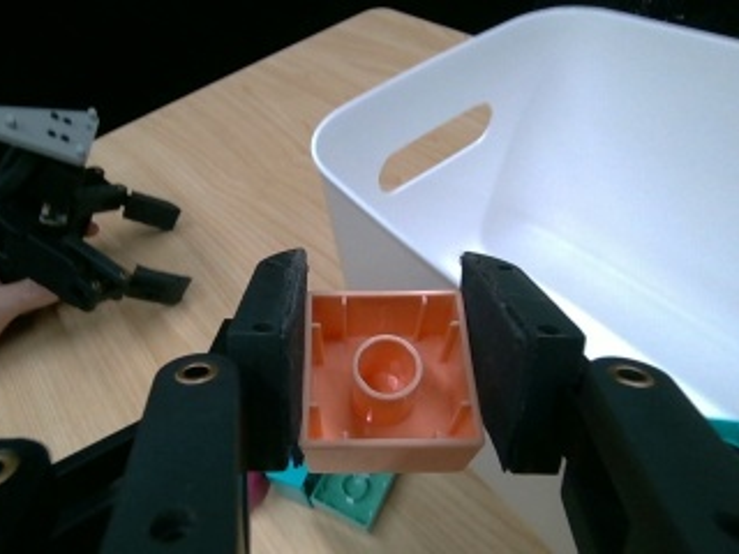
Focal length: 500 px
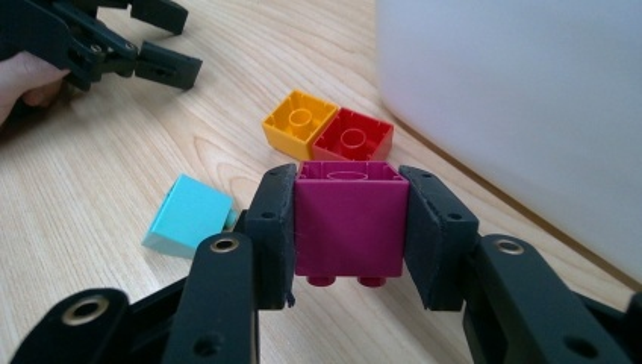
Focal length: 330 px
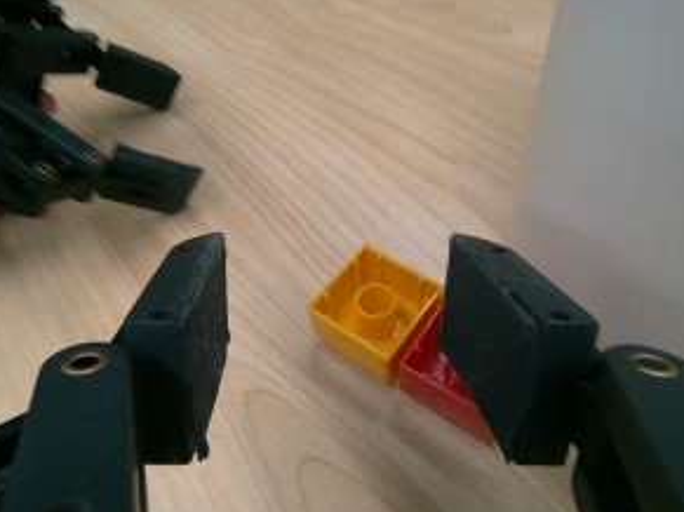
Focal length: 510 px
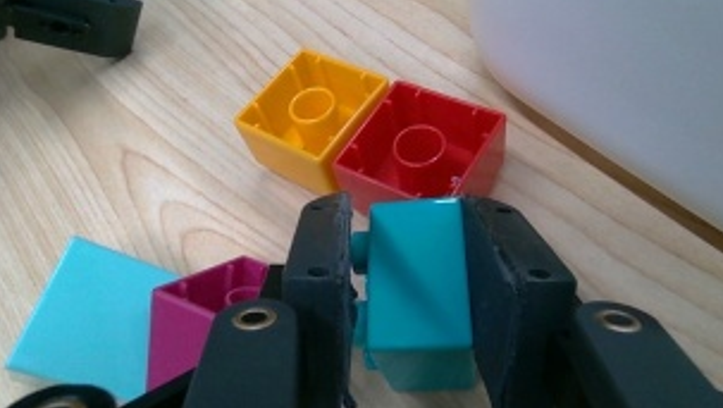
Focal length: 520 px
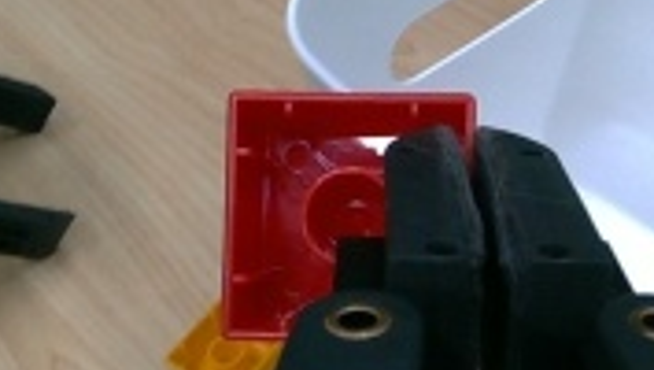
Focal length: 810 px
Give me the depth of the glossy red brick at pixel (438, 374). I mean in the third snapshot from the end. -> Roughly 15.3 cm.
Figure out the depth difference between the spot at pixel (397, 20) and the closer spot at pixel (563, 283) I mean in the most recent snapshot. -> Roughly 17.1 cm.
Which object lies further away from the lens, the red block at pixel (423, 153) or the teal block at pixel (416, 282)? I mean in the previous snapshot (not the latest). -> The red block.
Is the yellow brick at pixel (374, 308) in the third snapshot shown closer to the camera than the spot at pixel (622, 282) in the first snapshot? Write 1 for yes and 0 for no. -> 1
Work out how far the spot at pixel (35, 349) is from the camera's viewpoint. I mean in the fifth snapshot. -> Roughly 32.5 cm.
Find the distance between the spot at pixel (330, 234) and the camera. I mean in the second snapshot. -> Roughly 9.5 cm.
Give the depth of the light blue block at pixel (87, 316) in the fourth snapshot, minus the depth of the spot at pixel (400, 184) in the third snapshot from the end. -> -10.8 cm.
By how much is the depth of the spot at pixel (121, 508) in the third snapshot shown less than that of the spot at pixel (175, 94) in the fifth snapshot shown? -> 36.7 cm.
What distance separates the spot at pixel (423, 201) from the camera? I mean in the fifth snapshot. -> Roughly 9.2 cm.
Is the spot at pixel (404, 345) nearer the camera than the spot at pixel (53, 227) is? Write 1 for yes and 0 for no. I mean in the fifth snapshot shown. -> 1
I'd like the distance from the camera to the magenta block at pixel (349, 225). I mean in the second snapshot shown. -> Roughly 9.4 cm.
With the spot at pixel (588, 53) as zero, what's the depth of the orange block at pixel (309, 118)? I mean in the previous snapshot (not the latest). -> Roughly 3.7 cm.
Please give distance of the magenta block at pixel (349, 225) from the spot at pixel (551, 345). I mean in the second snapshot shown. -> Roughly 5.5 cm.
